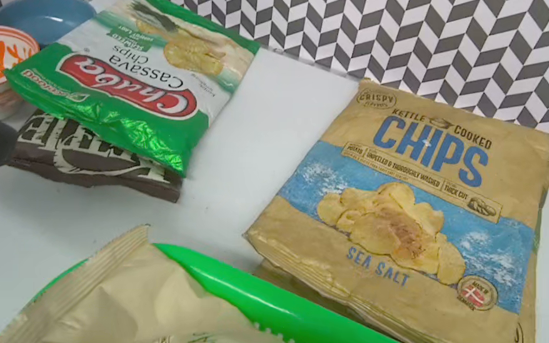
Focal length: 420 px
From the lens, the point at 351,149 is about 45 cm away.
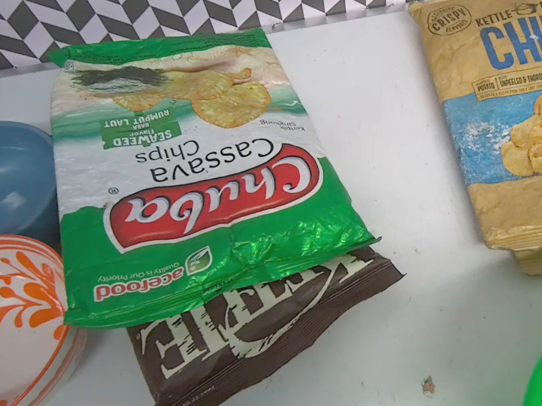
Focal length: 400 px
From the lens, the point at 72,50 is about 48 cm away.
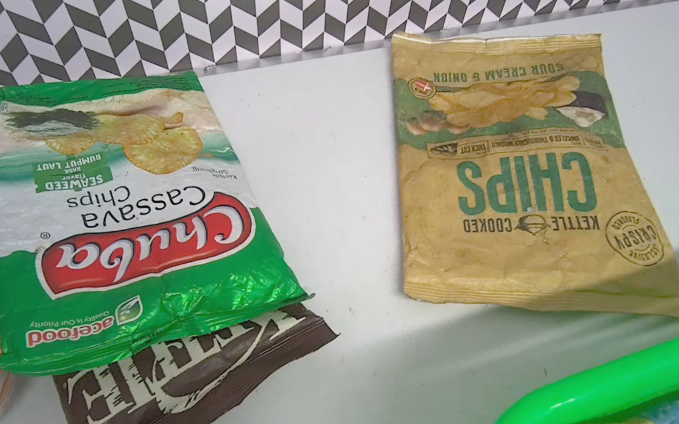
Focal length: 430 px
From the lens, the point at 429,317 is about 33 cm away.
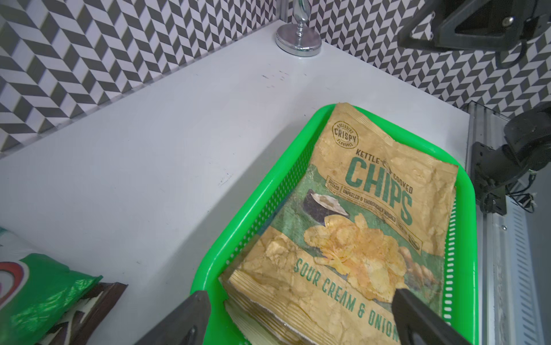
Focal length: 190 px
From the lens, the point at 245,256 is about 20 cm away.
